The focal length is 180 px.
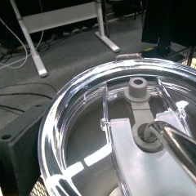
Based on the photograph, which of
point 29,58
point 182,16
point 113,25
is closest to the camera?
point 182,16

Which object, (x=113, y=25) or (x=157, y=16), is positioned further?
(x=113, y=25)

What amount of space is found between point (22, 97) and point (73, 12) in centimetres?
99.1

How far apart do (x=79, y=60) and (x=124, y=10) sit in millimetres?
1122

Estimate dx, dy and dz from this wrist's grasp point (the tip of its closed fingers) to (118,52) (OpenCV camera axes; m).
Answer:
(0.190, -0.472, 1.697)

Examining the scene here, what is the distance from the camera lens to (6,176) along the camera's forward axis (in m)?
0.067

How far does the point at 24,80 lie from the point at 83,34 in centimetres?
93.7

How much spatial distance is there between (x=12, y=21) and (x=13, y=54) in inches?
13.59

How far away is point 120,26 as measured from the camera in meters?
2.249

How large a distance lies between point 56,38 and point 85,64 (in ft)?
2.239

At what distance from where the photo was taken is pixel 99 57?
1792 mm

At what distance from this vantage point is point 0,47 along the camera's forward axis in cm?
205.4

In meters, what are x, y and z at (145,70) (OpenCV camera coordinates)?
(0.030, -0.017, 0.108)

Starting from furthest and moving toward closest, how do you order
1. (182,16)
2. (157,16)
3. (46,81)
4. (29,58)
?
1. (29,58)
2. (46,81)
3. (157,16)
4. (182,16)

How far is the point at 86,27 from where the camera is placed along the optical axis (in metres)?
2.294

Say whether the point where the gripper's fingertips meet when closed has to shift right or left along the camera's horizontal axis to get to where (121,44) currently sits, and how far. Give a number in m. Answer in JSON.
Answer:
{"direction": "right", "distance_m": 0.230}

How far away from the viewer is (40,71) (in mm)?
1663

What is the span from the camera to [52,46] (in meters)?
2.044

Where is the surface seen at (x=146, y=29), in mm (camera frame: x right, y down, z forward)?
(412, -579, 1455)

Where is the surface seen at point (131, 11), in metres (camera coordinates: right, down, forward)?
(0.457, -1.184, 2.385)

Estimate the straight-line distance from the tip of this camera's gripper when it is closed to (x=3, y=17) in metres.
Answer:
2.009

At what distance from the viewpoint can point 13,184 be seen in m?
0.067

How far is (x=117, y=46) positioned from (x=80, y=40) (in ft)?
1.567

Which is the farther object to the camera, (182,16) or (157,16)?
(157,16)

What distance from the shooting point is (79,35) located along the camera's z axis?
219.4 centimetres

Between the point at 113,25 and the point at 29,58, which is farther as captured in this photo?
the point at 113,25
